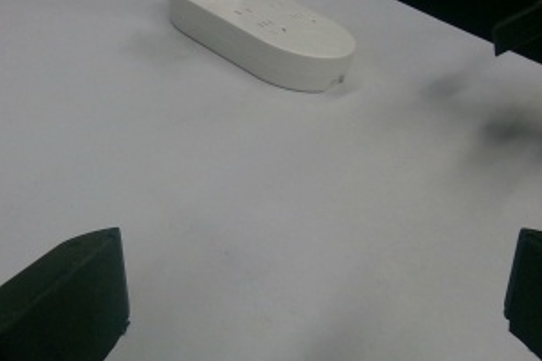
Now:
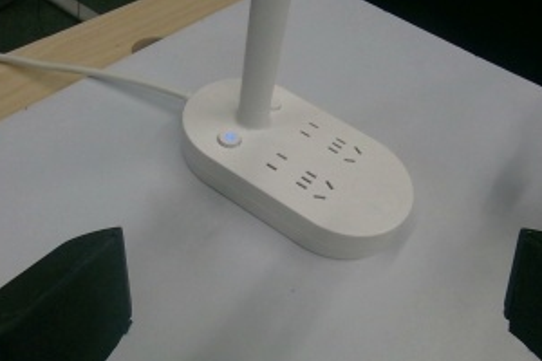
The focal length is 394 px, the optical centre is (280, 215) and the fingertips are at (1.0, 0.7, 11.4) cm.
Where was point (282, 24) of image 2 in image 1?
out of view
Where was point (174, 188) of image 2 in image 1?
[156, 31]
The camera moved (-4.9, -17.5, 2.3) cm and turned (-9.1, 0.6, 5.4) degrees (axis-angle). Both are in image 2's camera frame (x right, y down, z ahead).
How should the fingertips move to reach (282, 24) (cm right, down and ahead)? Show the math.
In image 1: out of view, so can't triangulate
Estimated depth ≈ 22.3 cm
Right of the camera = (x - centre x) × depth / focal length = (282 - 280) × 22.3 / 394 = 0.1 cm
Down from the camera = (y - centre y) × depth / focal length = (24 - 215) × 22.3 / 394 = -10.8 cm
From the fingertips = (right, down, depth) - fingertips = (0.1, -10.8, 22.3) - (1.0, 0.7, 11.4) = (-0.9, -11.5, 10.9) cm
Would the fingertips close on that exact spot? no
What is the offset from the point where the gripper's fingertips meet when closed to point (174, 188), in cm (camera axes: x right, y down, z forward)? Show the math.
In image 1: (156, 31)
Lens distortion: small
With the camera's turn undone = (156, 31) rotated by (9.1, -0.6, -5.4) degrees = (118, -38)
Disparity in y = -38 - 188 = -226 px
Pixels from centre = -38 - 215 = -253 px
Depth = (focal length × move down - pixels from centre × move ahead) / disparity = (394 × (-17.5) - (-253) × 2.3) / (-226) = (-6895 - (-581.9)) / (-226) = -6313.1 / (-226) = 27.9 cm
Right of the camera = (x - centre x) × depth / focal length = (174 - 280) × 27.9 / 394 = -7.5 cm
Down from the camera = (y - centre y) × depth / focal length = (188 - 215) × 27.9 / 394 = -1.9 cm
From the fingertips = (right, down, depth) - fingertips = (-7.5, -1.9, 27.9) - (1.0, 0.7, 11.4) = (-8.5, -2.6, 16.5) cm
Would the fingertips close on that exact spot? no
